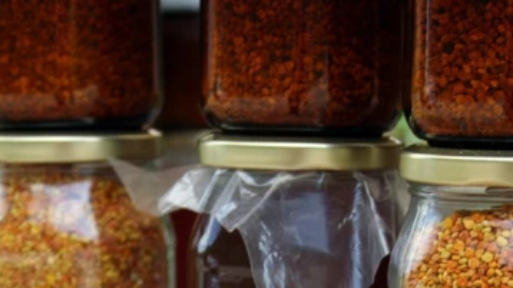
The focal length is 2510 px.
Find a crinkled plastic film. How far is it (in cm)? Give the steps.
Pixel: (285, 225)
Endpoints: (119, 176), (389, 254)
Size in pixels = √((389 - 119)² + (254 - 176)²) = 281 px
Real size ≈ 9.3 cm
Depth = focal length × real size / size in pixels = 2510 × 9.3 / 281 = 83.1 cm
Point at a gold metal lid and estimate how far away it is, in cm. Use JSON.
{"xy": [512, 166], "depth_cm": 75.7}
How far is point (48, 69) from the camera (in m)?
0.886
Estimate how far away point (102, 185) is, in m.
0.902
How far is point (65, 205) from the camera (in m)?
0.894
